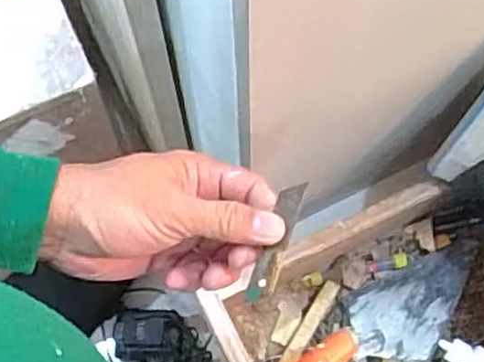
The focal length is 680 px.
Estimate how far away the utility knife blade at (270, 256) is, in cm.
39.4
